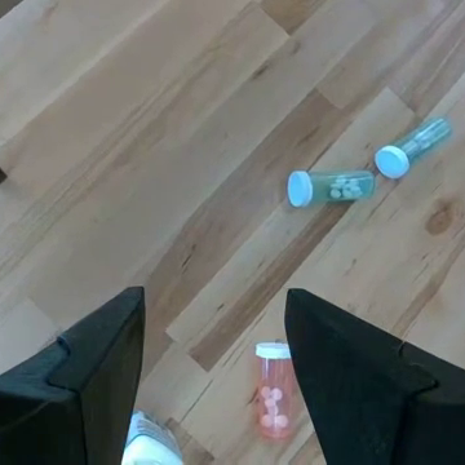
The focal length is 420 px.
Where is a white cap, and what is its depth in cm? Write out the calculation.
Pixel: (390, 156)
Edges: (385, 146), (400, 176)
Apparent span = √((400 - 385)² + (176 - 146)²) = 34 px
Actual span ≈ 2.7 cm
Depth = focal length × actual span / apparent span = 420 × 2.7 / 34 = 33.4 cm
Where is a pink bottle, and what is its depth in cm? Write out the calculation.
Pixel: (275, 388)
Edges: (275, 342), (275, 438)
Apparent span = 438 - 342 = 96 px
Actual span ≈ 6.8 cm
Depth = focal length × actual span / apparent span = 420 × 6.8 / 96 = 29.8 cm
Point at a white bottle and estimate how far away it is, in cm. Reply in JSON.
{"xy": [149, 441], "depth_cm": 23.5}
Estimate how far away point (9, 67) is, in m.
0.311
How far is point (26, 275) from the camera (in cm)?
29.3
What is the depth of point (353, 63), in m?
0.353
